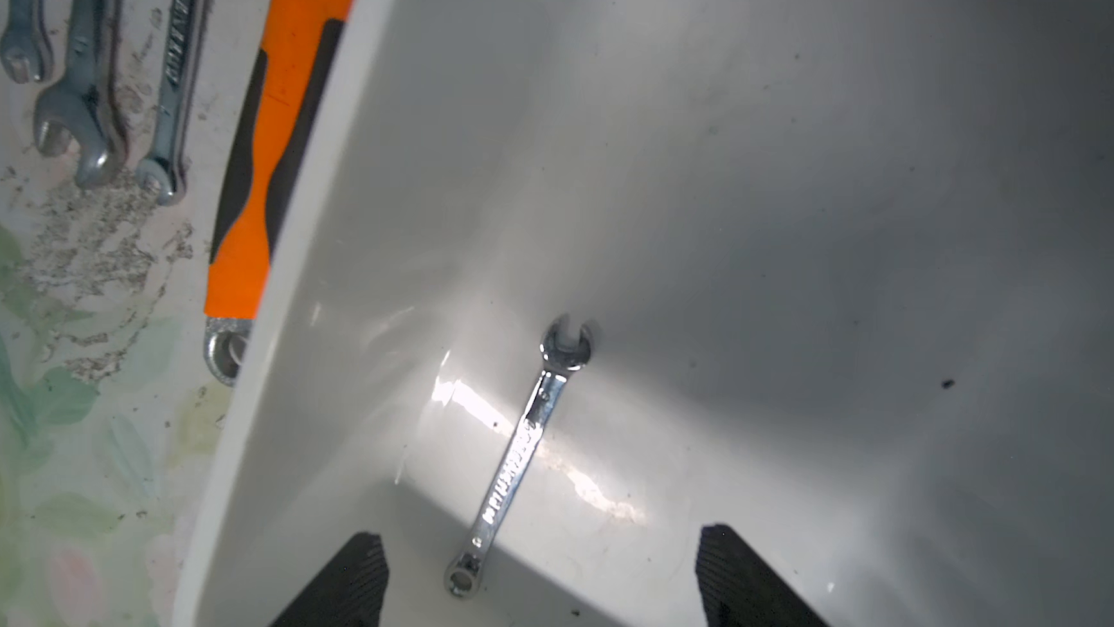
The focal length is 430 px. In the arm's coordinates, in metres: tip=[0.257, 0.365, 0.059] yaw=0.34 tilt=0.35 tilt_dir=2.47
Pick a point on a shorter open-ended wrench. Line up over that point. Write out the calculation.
Shorter open-ended wrench: pixel (564, 358)
Spot straight below the gripper: (553, 444)
Gap right in the image ≈ 0.003 m
Gap up in the image ≈ 0.027 m
Image right, in the arm's axes = (cos(yaw), sin(yaw)) = (cos(0.34), sin(0.34)) = (0.943, 0.333)
Image up, in the arm's axes = (-sin(yaw), cos(yaw)) = (-0.333, 0.943)
Move = gap right × image right + gap up × image up = 0.003 × (0.943, 0.333) + 0.027 × (-0.333, 0.943) = (-0.006, 0.026) m
Target = tip + move = (0.257, 0.365) + (-0.006, 0.026) = (0.251, 0.391) m
Distance to move = √((-0.006)² + 0.026²) = 0.027 m
Lined up already (within 0.02 m)? 0.027 ≥ 0.02, so no
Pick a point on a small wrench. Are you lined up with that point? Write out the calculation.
Small wrench: pixel (24, 50)
Spot straight below the gripper: (553, 444)
Gap right in the image ≈ -0.183 m
Gap up in the image ≈ 0.116 m
Image right, in the arm's axes = (cos(yaw), sin(yaw)) = (cos(0.34), sin(0.34)) = (0.943, 0.333)
Image up, in the arm's axes = (-sin(yaw), cos(yaw)) = (-0.333, 0.943)
Move = gap right × image right + gap up × image up = -0.183 × (0.943, 0.333) + 0.116 × (-0.333, 0.943) = (-0.211, 0.048) m
Target = tip + move = (0.257, 0.365) + (-0.211, 0.048) = (0.046, 0.413) m
Distance to move = √((-0.211)² + 0.048²) = 0.216 m
Lined up (within 0.02 m)? 0.216 ≥ 0.02, so no
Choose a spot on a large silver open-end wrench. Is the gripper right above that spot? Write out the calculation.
Large silver open-end wrench: pixel (76, 114)
Spot straight below the gripper: (553, 444)
Gap right in the image ≈ -0.163 m
Gap up in the image ≈ 0.095 m
Image right, in the arm's axes = (cos(yaw), sin(yaw)) = (cos(0.34), sin(0.34)) = (0.943, 0.333)
Image up, in the arm's axes = (-sin(yaw), cos(yaw)) = (-0.333, 0.943)
Move = gap right × image right + gap up × image up = -0.163 × (0.943, 0.333) + 0.095 × (-0.333, 0.943) = (-0.185, 0.035) m
Target = tip + move = (0.257, 0.365) + (-0.185, 0.035) = (0.072, 0.400) m
Distance to move = √((-0.185)² + 0.035²) = 0.188 m
Lined up (within 0.02 m)? 0.188 ≥ 0.02, so no
